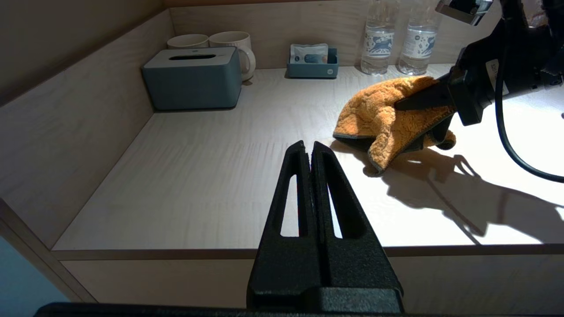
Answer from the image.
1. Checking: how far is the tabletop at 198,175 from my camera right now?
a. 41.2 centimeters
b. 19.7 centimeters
a. 41.2 centimeters
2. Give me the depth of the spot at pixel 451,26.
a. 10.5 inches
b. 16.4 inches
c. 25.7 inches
c. 25.7 inches
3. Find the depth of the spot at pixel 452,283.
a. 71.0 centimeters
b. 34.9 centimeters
b. 34.9 centimeters
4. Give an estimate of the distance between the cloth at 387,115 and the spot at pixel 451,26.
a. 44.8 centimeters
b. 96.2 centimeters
a. 44.8 centimeters
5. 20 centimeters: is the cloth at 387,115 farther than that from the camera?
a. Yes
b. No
a. Yes
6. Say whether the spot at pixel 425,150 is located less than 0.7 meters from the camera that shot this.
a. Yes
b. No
a. Yes
